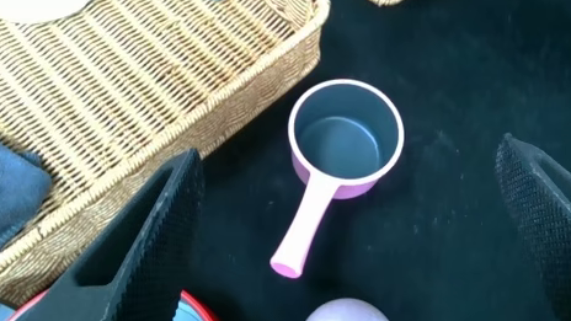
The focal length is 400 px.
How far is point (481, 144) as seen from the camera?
0.348 m

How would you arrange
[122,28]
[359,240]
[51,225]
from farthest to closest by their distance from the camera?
[122,28]
[359,240]
[51,225]

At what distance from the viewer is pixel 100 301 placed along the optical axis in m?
0.072

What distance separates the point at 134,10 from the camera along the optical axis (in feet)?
1.262

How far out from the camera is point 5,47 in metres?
0.367

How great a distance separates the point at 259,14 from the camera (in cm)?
38.6

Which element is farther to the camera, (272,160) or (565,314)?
(272,160)

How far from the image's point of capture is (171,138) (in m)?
0.280

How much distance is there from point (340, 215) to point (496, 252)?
13.2 centimetres

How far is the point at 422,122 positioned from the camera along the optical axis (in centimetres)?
35.4

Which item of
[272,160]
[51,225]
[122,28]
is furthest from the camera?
[122,28]

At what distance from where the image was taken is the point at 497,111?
0.362 metres

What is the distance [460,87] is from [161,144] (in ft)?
0.900

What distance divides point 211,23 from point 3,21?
0.183m

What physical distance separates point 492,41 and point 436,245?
0.226 meters

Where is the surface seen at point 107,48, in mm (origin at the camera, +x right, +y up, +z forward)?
(-158, 100, 369)

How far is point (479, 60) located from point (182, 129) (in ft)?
0.959

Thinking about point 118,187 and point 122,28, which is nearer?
point 118,187

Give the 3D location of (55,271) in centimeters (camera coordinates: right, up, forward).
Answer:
(-16.6, -8.1, 30.0)

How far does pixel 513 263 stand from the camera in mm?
306

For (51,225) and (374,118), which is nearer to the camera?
(51,225)

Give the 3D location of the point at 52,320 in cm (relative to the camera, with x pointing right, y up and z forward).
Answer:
(-3.9, -2.7, 7.0)

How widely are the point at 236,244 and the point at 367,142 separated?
0.139 m
